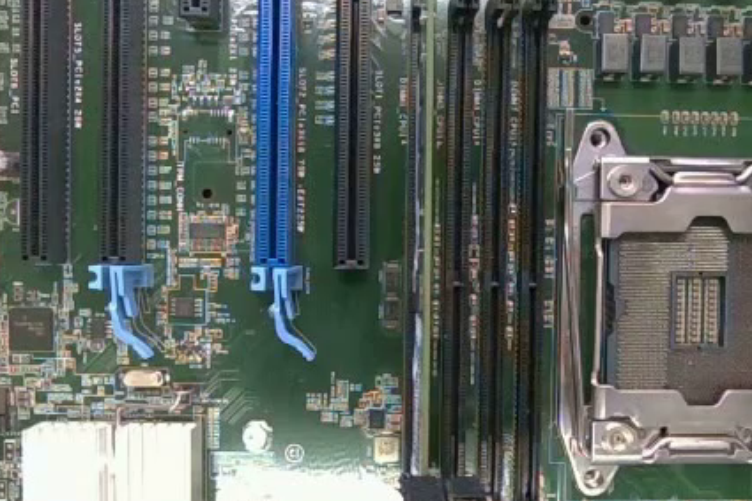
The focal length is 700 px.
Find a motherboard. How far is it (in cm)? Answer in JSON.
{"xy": [310, 377], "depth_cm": 19.1}
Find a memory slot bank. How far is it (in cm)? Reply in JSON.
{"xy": [478, 229], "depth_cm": 19.0}
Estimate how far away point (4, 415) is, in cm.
18.8
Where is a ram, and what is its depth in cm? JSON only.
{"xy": [423, 220], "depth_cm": 18.6}
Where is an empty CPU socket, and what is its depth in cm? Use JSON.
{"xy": [703, 310], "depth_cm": 19.1}
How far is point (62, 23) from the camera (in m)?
0.185
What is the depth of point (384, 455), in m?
0.192
